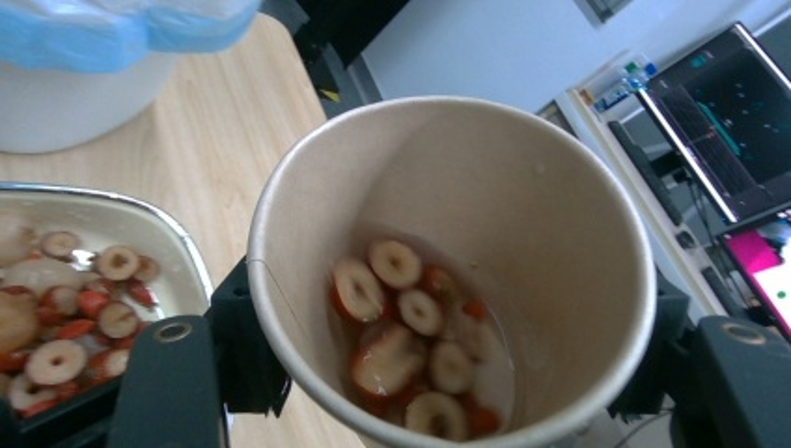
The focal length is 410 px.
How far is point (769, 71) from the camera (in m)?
1.334
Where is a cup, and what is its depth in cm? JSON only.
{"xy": [523, 213], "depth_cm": 10.6}
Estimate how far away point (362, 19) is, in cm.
149.8
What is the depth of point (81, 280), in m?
0.175
